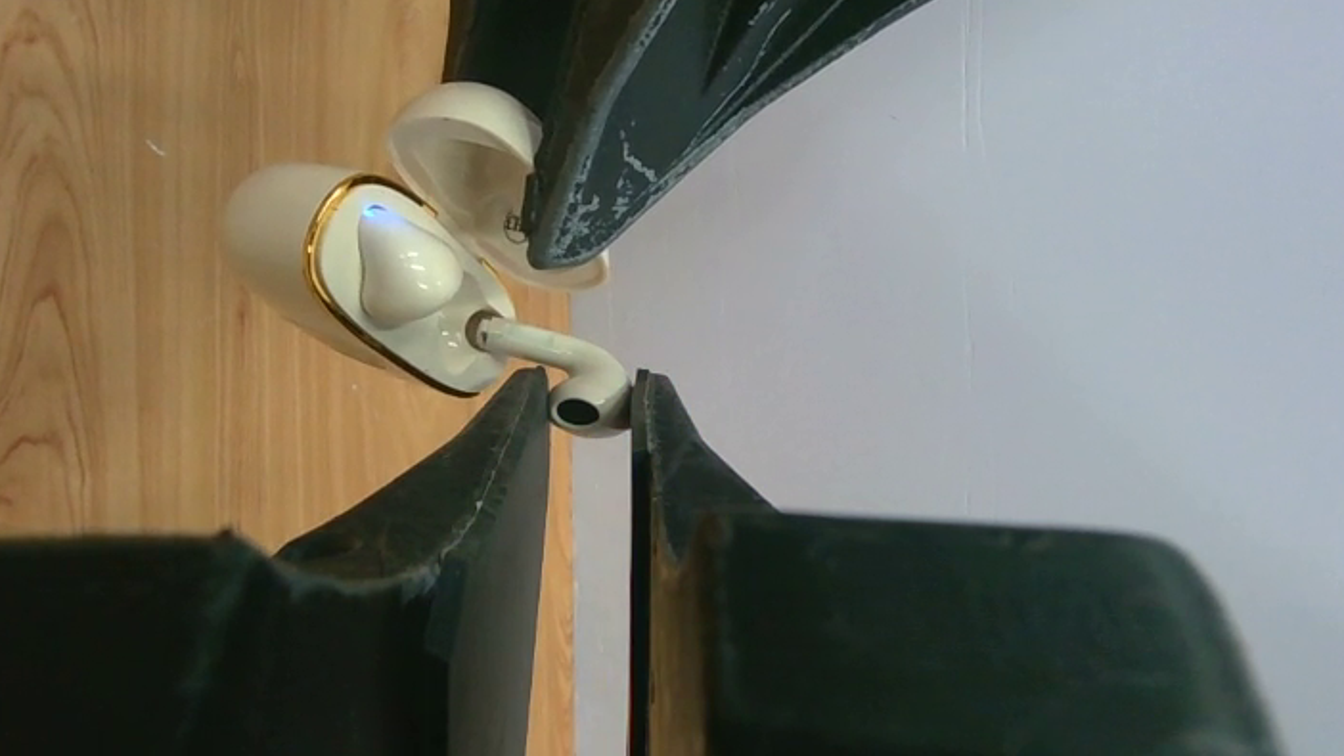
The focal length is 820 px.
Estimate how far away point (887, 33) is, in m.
0.45
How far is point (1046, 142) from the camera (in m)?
0.42
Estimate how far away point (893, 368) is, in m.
0.46
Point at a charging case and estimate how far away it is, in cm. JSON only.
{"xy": [464, 136], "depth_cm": 11.9}
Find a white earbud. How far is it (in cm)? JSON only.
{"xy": [412, 266], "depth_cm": 12.2}
